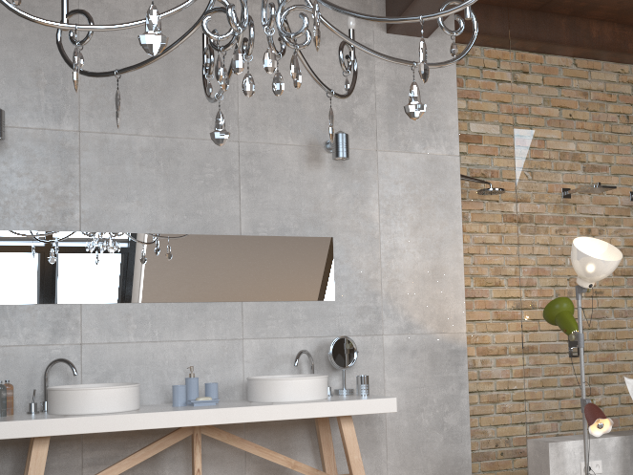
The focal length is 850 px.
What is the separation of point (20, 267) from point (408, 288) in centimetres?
221

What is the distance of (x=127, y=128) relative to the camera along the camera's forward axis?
4.73m

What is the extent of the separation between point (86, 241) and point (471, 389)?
2734mm

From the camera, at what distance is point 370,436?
498 cm

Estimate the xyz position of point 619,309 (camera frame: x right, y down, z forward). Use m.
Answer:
(1.80, 0.42, 4.93)

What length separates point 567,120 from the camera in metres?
4.96

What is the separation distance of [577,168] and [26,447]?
3.40m

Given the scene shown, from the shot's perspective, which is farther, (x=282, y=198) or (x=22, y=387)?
(x=282, y=198)

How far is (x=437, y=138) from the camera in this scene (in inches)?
212

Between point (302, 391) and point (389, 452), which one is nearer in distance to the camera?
point (302, 391)

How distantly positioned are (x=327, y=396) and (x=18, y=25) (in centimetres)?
254

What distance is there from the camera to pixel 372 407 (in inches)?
173

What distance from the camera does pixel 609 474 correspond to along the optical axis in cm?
452

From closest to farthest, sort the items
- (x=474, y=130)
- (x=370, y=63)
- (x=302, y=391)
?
(x=302, y=391)
(x=370, y=63)
(x=474, y=130)

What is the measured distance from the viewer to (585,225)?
4917 mm

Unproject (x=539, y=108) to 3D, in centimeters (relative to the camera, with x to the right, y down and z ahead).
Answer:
(130, -75, 490)

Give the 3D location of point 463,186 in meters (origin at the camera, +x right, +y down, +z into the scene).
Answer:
(1.03, -0.35, 5.88)

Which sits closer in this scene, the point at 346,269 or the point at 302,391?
the point at 302,391

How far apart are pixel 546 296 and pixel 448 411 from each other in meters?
0.98

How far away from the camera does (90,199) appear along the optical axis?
4619mm

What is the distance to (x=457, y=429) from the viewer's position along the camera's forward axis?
517 centimetres

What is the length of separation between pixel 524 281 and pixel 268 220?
4.94ft

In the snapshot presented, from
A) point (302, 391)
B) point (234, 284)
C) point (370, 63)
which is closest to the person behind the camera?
point (302, 391)
